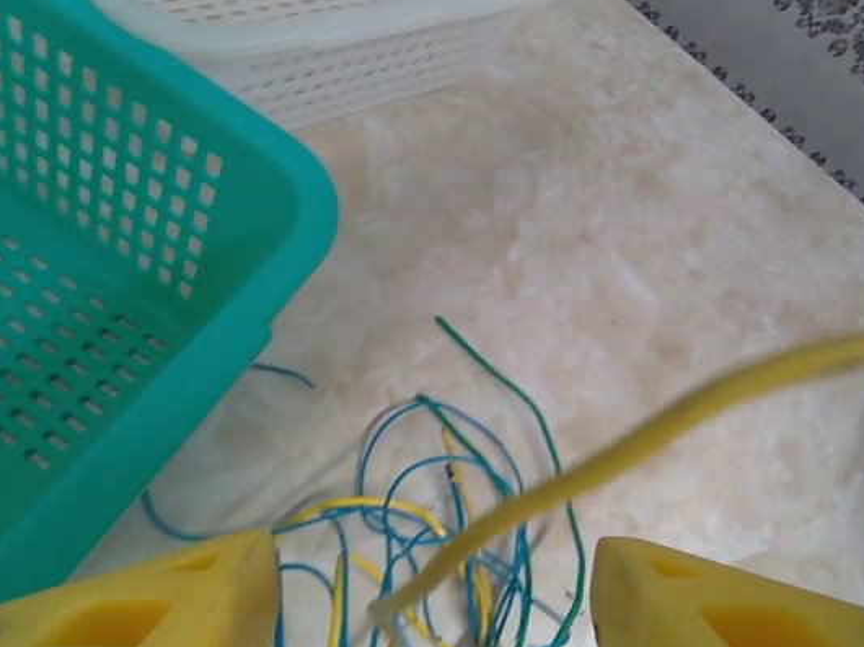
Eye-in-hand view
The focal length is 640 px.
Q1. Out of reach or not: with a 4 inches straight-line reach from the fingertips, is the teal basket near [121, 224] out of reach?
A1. yes

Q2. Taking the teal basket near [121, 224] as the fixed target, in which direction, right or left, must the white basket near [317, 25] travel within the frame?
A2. left

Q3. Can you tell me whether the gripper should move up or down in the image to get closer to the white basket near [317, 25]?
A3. up

